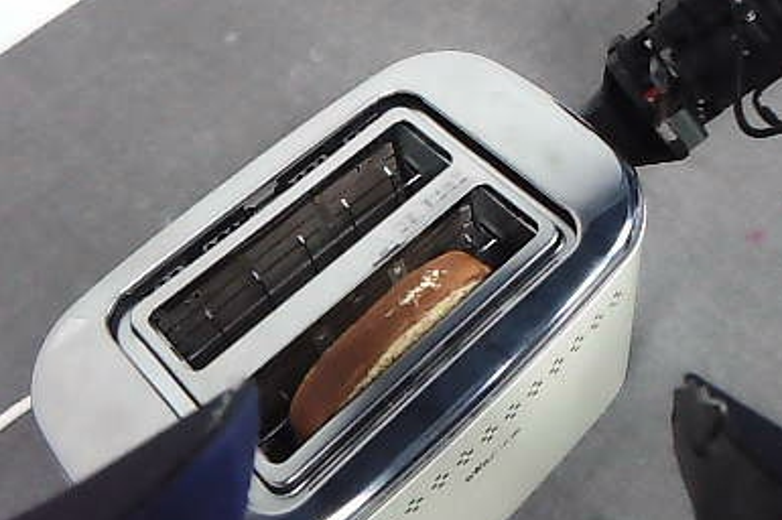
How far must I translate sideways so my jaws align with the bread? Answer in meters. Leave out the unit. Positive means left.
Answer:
0.018
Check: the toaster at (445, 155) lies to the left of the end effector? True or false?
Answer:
True
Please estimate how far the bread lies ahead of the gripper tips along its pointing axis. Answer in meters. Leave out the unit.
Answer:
0.224
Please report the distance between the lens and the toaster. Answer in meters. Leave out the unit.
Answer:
0.410
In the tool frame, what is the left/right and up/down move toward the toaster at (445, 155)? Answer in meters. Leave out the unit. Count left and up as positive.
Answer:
(0.010, -0.044)
